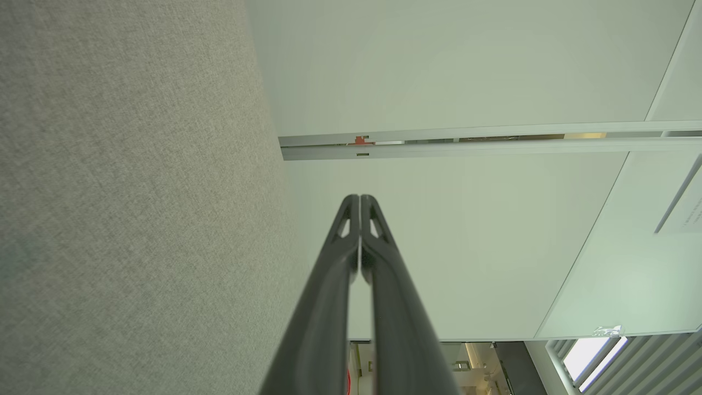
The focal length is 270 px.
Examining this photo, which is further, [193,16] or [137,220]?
[193,16]

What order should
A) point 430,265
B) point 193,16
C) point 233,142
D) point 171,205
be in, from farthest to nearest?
point 430,265, point 233,142, point 193,16, point 171,205

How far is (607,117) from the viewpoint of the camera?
2.077 feet

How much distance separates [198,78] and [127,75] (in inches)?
2.74

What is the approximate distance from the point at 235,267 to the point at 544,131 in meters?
0.755

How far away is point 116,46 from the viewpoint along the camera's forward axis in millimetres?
148

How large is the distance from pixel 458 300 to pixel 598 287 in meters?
0.504

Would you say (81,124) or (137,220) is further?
(137,220)

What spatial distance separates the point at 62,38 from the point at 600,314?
5.121ft

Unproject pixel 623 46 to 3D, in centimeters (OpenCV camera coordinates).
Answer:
(59.5, -30.9, 54.6)

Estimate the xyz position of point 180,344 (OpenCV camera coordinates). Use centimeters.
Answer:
(-12.7, 11.6, 19.1)

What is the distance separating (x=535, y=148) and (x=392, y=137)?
0.372 meters

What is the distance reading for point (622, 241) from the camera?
821 mm

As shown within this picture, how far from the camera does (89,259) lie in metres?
0.132

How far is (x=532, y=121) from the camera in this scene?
656mm

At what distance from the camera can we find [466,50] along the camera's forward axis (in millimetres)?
589

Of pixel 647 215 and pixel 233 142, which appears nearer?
pixel 233 142

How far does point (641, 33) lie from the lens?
0.526 meters

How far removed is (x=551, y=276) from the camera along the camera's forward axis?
93.7cm

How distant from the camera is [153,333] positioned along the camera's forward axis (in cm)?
16.8

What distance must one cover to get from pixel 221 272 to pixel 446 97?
61.4cm

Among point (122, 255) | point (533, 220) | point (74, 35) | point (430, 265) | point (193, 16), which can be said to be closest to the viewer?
point (74, 35)

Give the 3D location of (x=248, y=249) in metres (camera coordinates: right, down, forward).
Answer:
(-0.114, 0.069, 0.295)
